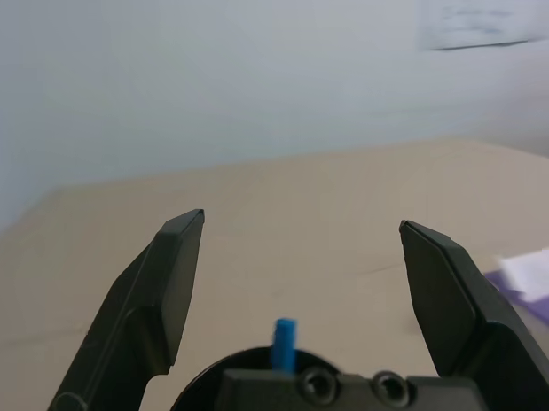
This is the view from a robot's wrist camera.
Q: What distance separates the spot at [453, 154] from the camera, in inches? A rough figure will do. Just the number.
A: 32
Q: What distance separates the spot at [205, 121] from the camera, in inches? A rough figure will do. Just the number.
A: 37
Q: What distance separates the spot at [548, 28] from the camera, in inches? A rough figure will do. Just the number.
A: 42
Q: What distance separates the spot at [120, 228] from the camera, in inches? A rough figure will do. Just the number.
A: 25
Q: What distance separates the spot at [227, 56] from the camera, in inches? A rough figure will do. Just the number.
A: 35
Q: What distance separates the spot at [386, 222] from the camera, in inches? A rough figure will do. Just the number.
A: 21
